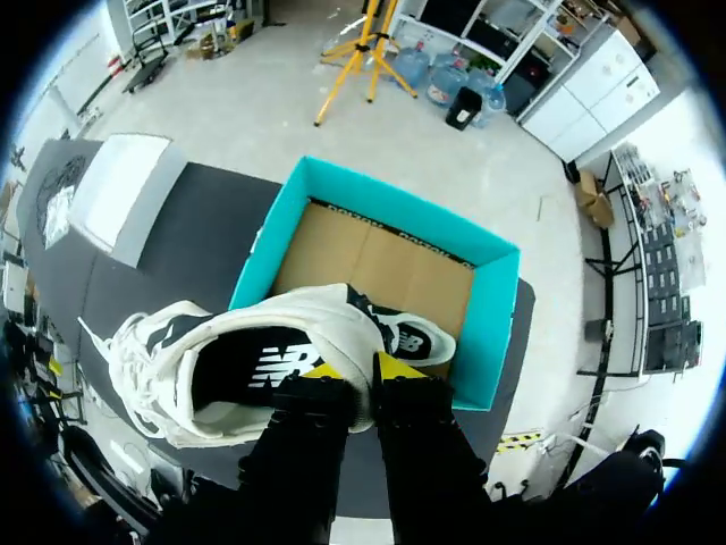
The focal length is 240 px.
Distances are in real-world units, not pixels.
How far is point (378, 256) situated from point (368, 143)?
4.221 feet

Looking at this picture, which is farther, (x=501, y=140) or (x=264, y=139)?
(x=501, y=140)

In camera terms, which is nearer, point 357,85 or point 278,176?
point 278,176

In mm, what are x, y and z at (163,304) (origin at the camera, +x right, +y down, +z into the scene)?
(-429, 79, 376)

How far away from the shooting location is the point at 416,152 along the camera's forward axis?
1522 millimetres

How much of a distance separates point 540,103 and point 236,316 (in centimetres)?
284.7

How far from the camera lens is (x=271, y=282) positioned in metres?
0.412

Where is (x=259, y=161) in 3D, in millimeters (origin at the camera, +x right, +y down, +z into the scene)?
(-673, -675, 1322)

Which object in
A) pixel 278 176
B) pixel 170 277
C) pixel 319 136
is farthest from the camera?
pixel 319 136

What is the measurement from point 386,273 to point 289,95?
1822 millimetres

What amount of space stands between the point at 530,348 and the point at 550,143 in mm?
2296

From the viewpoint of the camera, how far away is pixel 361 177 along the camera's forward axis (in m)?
0.344

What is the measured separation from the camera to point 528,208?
1634 millimetres

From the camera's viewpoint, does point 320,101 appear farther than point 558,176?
No

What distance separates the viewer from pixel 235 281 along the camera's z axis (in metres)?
0.419

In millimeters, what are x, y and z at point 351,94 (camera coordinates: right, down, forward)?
(-110, -1386, 1565)

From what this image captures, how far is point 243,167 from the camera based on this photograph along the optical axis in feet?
4.258

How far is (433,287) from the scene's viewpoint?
18.75 inches

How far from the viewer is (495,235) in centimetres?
35.7

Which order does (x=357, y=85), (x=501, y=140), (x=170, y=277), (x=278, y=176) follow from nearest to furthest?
(x=170, y=277) → (x=278, y=176) → (x=357, y=85) → (x=501, y=140)

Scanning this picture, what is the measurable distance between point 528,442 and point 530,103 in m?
3.147

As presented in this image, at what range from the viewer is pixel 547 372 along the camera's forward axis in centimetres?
135.1

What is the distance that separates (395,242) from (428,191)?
113.0cm
